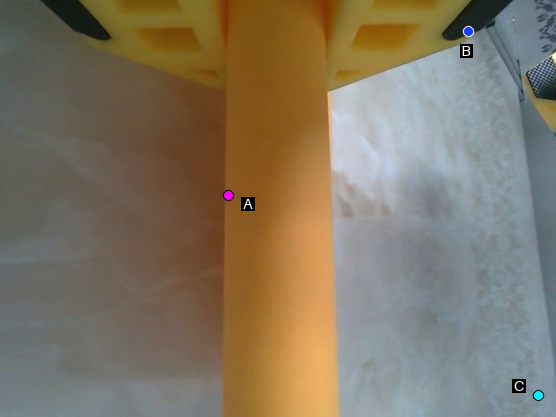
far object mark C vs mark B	mark C
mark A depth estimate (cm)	6.2
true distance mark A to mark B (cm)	5.4
